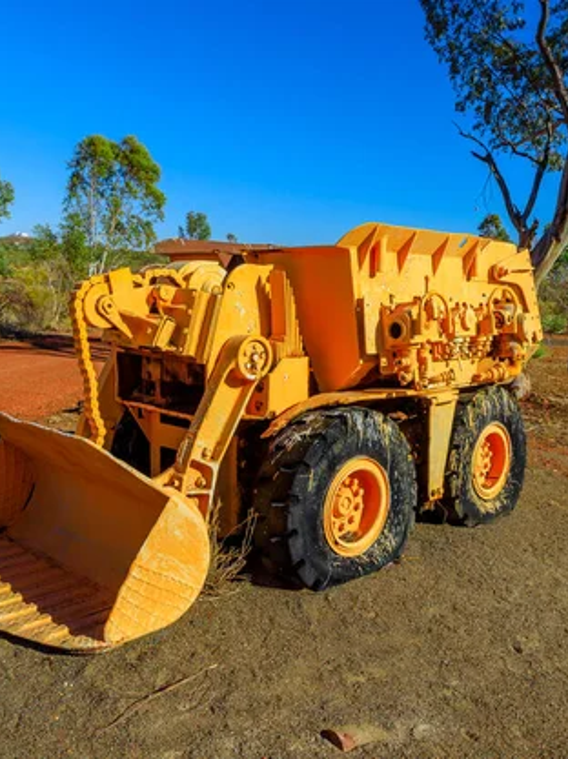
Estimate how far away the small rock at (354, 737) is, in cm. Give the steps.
Edges: (325, 739), (387, 733)
Actual span: about 27.6 cm
Span in pixels = sqrt((387 - 325)^2 + (739 - 733)^2) = 62 px
Focal length: about 650 px
Distance = focal length * actual span / span in pixels = 650 * 27.6 / 62 = 289.4 cm
